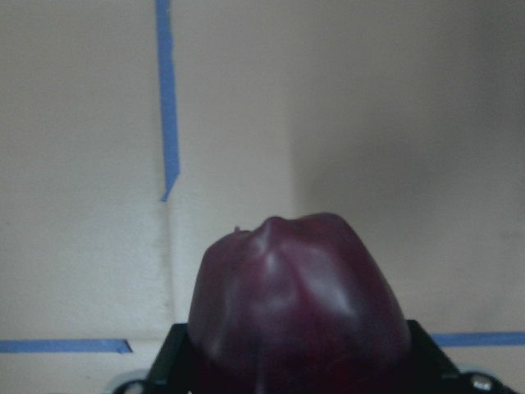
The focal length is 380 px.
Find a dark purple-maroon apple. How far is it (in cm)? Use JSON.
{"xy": [299, 308], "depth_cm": 15.6}
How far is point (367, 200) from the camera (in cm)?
23.8
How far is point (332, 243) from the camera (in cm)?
18.1
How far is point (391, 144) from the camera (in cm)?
23.2
